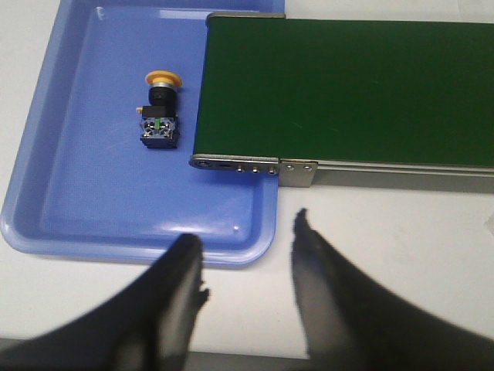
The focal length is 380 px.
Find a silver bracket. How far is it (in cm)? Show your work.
Position in the image: (297, 173)
Endpoints: (279, 172), (314, 174)
Span in the image = √((314 - 279)² + (174 - 172)²) = 35 px
True span ≈ 3.1 cm
Distance = focal length × true span / span in the image = 380 × 3.1 / 35 = 33.7 cm
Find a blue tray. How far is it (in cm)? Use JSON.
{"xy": [91, 195], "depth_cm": 38.9}
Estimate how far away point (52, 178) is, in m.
0.394
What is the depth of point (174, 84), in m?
0.407
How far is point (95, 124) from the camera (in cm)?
41.6
